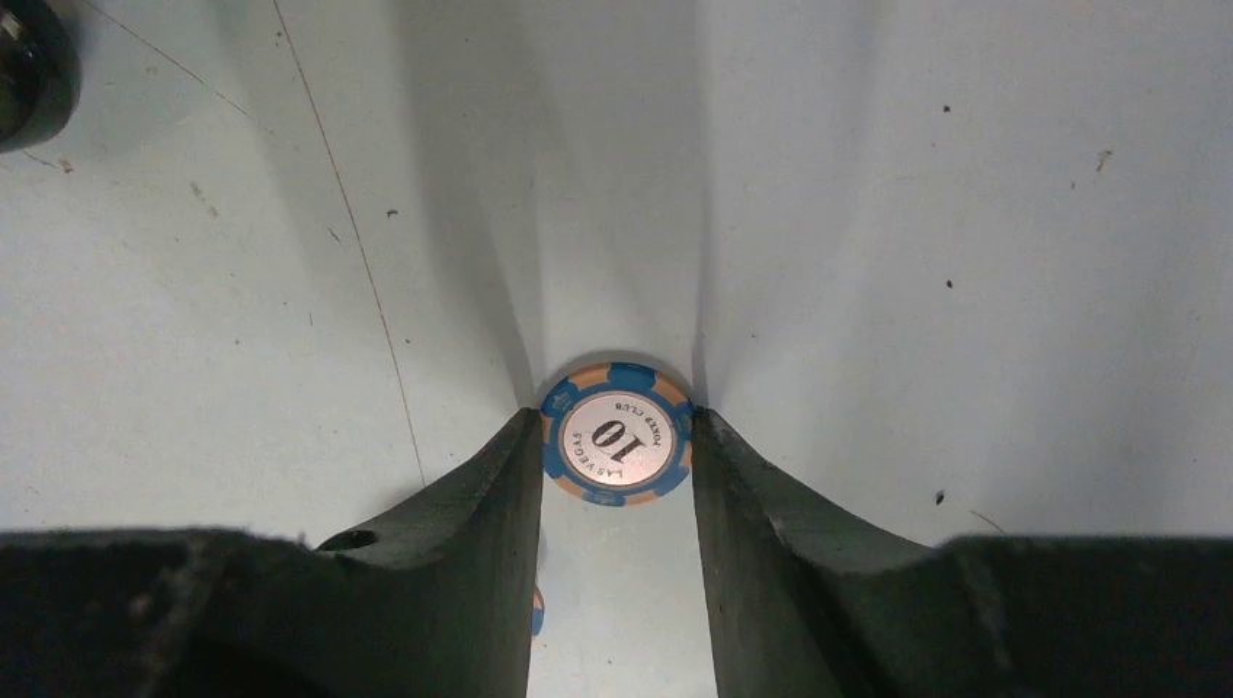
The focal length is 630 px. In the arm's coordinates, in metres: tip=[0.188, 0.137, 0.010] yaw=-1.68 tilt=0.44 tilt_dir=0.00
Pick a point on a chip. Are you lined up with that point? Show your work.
Chip: at (618, 410)
Going straight down, the gripper lands at: (619, 423)
Gap right in the picture ≈ 0.000 m
Gap up in the picture ≈ 0.004 m
Picture right, in the arm's axes = (cos(yaw), sin(yaw)) = (cos(-1.68), sin(-1.68)) = (-0.109, -0.994)
Picture up, in the arm's axes = (-sin(yaw), cos(yaw)) = (0.994, -0.109)
Move = gap right * picture right + gap up * picture up = 0.000 * (-0.109, -0.994) + 0.004 * (0.994, -0.109) = (0.004, 0.000) m
New position = tip + move = (0.188, 0.137) + (0.004, 0.000) = (0.192, 0.137) m
Distance to move = sqrt(0.004^2 + 0.000^2) = 0.004 m
Lined up (within 0.02 m)? 0.004 < 0.02, so yes
